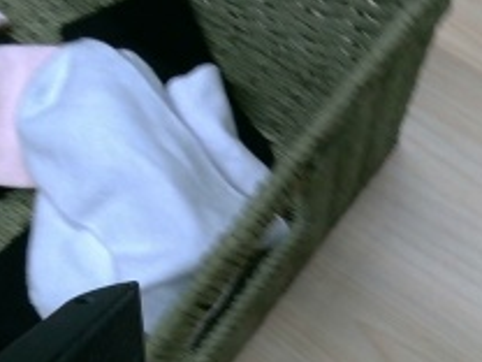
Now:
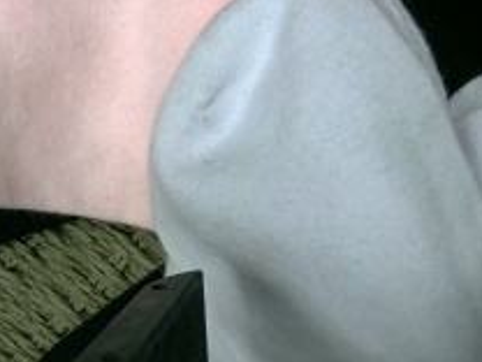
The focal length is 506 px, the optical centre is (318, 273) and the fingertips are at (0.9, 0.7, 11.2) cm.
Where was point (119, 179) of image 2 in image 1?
[12, 164]
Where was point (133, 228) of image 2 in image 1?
[23, 192]
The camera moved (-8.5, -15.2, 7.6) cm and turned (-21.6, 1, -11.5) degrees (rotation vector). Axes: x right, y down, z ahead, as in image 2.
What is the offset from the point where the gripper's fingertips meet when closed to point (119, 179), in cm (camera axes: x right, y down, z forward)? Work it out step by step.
Same point in image 1: (12, 164)
Lens distortion: small
With the camera's turn undone = (12, 164) rotated by (21.6, -1, 11.5) degrees = (-9, -147)
Disparity in y = -147 - 179 = -326 px
Pixels from centre = -147 - 273 = -420 px
Depth = (focal length × move down - pixels from centre × move ahead) / disparity = (506 × (-15.2) - (-420) × 7.6) / (-326) = (-7691.2 - (-3192)) / (-326) = -4499.2 / (-326) = 13.8 cm
Right of the camera = (x - centre x) × depth / focal length = (119 - 318) × 13.8 / 506 = -5.4 cm
Down from the camera = (y - centre y) × depth / focal length = (179 - 273) × 13.8 / 506 = -2.6 cm
Offset = (right, down, depth) - fingertips = (-5.4, -2.6, 13.8) - (0.9, 0.7, 11.2) = (-6.3, -3.3, 2.6) cm
Between the fingers? no
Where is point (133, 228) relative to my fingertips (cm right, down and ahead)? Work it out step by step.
Same point in image 1: (23, 192)
Lens distortion: small
With the camera's turn undone = (23, 192) rotated by (21.6, -1, 11.5) degrees = (5, -103)
Disparity in y = -103 - 228 = -331 px
Pixels from centre = -103 - 273 = -376 px
Depth = (focal length × move down - pixels from centre × move ahead) / disparity = (506 × (-15.2) - (-376) × 7.6) / (-331) = (-7691.2 - (-2857.6)) / (-331) = -4833.6 / (-331) = 14.6 cm
Right of the camera = (x - centre x) × depth / focal length = (133 - 318) × 14.6 / 506 = -5.3 cm
Down from the camera = (y - centre y) × depth / focal length = (228 - 273) × 14.6 / 506 = -1.3 cm
Offset = (right, down, depth) - fingertips = (-5.3, -1.3, 14.6) - (0.9, 0.7, 11.2) = (-6.2, -2.0, 3.4) cm
Between the fingers? no
